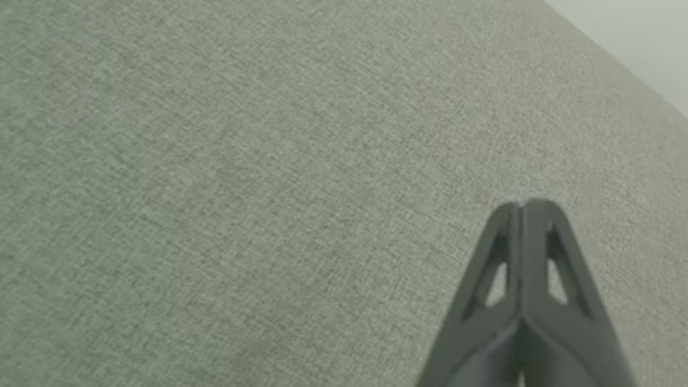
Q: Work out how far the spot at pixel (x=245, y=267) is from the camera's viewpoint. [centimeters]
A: 19.9 centimeters.
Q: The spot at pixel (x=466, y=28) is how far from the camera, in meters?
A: 0.328 meters.
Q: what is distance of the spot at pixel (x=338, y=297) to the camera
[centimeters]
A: 20.4 centimeters.
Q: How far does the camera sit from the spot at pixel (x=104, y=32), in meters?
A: 0.228 meters.
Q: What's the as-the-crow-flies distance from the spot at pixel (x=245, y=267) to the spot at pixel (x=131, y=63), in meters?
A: 0.078 meters.
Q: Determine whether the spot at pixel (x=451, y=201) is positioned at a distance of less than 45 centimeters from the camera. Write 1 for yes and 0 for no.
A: 1
